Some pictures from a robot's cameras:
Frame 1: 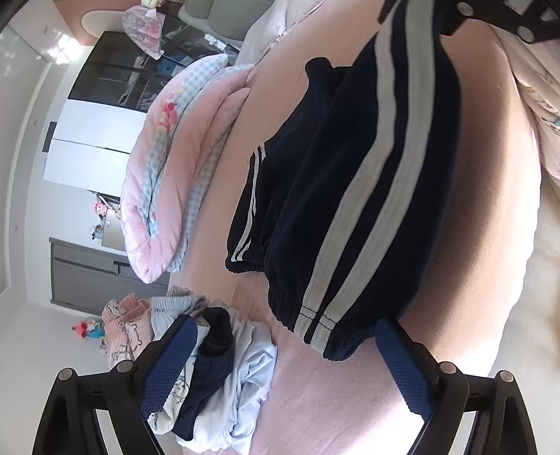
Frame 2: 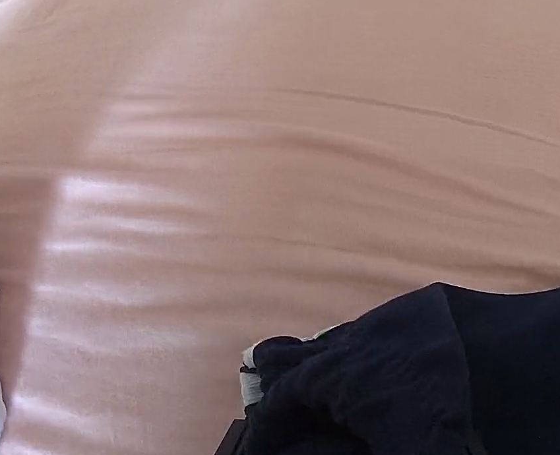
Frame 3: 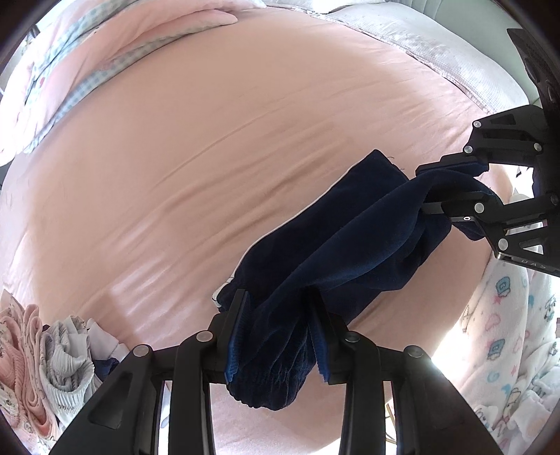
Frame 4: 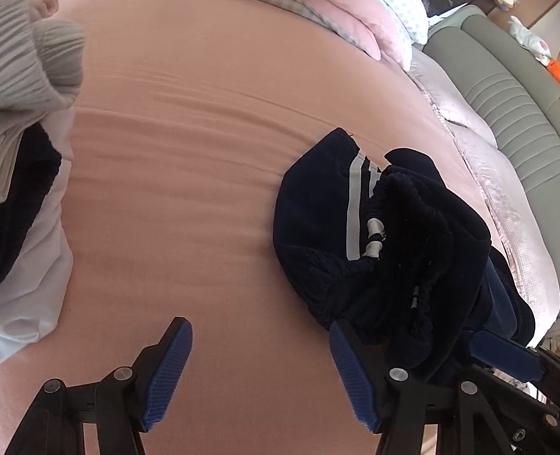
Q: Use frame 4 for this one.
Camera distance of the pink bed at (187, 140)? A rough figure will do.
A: Around 195 mm.
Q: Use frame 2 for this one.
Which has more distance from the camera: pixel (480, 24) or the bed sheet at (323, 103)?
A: It's pixel (480, 24).
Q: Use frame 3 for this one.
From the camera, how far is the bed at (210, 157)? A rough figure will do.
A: About 235 mm.
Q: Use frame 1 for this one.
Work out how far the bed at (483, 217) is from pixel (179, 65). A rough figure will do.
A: It comes to 2485 mm.
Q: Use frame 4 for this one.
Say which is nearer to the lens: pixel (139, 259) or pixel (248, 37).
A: Pixel (139, 259) is closest.
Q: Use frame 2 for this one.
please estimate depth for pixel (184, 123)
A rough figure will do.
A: Maybe 323 mm.
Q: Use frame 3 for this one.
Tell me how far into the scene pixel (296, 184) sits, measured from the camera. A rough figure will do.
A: Its depth is about 220 mm.
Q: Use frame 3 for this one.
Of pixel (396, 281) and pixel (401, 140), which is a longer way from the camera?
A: Looks like pixel (401, 140).
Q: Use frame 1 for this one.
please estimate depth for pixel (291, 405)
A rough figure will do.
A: It's about 179 mm away.
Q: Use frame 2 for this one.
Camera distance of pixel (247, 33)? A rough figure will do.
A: Maybe 393 mm.
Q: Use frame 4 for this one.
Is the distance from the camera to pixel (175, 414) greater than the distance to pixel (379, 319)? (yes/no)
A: No.
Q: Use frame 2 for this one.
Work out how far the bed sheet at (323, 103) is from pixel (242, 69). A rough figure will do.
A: It comes to 87 mm.
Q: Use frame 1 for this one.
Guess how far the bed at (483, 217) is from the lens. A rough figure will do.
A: It's roughly 97 mm from the lens.
